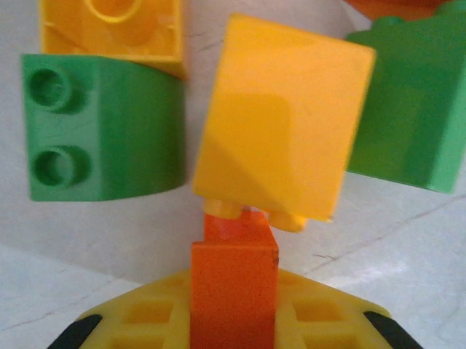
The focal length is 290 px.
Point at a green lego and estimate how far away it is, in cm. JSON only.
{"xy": [105, 116], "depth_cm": 6.1}
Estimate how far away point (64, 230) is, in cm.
9.1
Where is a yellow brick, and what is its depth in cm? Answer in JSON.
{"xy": [290, 90], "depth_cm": 5.9}
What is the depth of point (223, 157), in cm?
6.0
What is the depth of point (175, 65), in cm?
6.8
